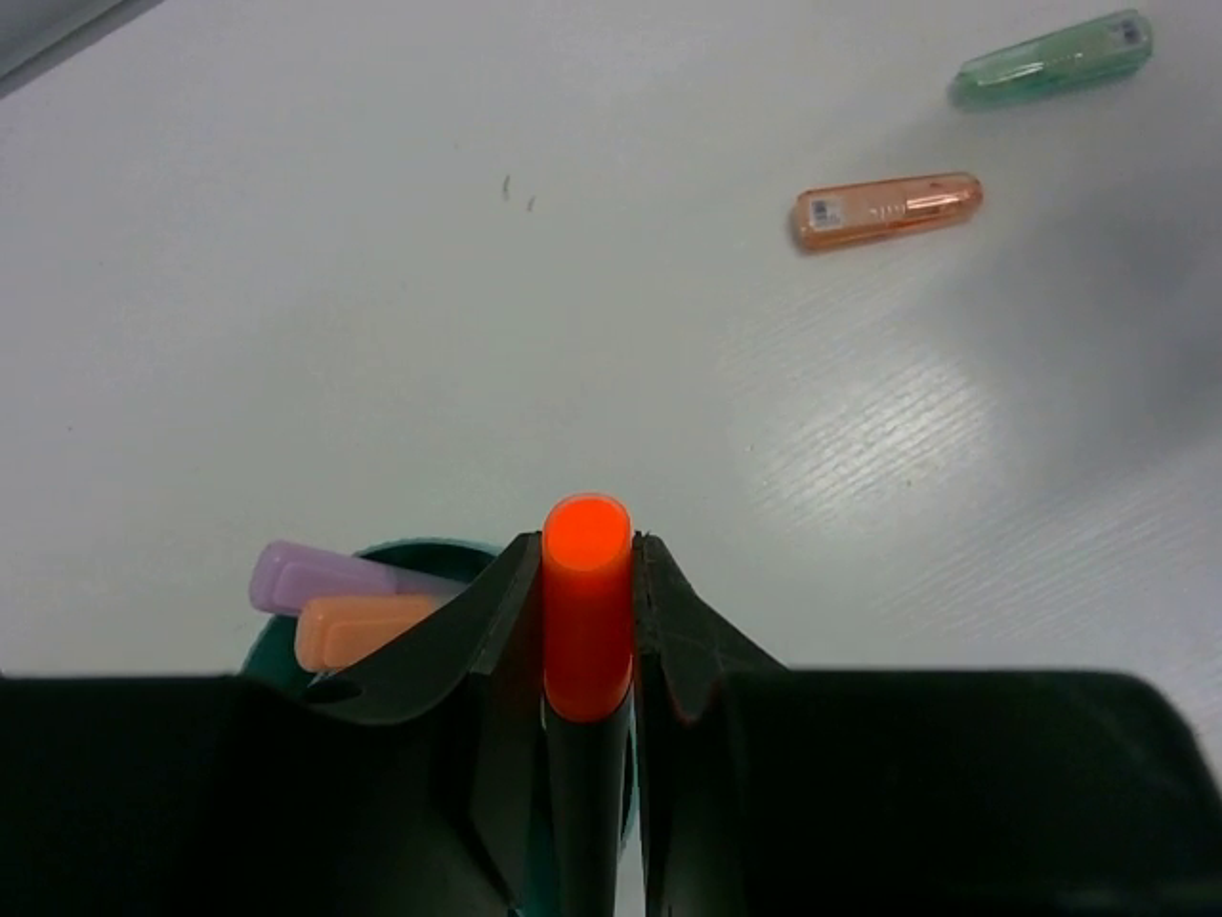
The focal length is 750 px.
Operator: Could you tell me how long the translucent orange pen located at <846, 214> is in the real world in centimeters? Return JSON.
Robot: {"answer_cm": 8.7}
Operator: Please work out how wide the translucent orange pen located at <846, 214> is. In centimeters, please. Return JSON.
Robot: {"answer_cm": 2.4}
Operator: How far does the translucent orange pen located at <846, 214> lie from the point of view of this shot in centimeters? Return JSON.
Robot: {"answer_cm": 34.4}
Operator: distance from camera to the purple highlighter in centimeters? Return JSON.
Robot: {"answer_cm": 23.4}
